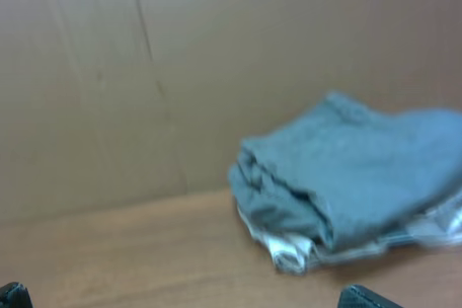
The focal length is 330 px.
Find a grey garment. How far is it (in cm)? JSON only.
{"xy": [335, 177], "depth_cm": 38.6}
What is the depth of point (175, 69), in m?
0.579
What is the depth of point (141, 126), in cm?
62.4
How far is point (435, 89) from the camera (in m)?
0.559
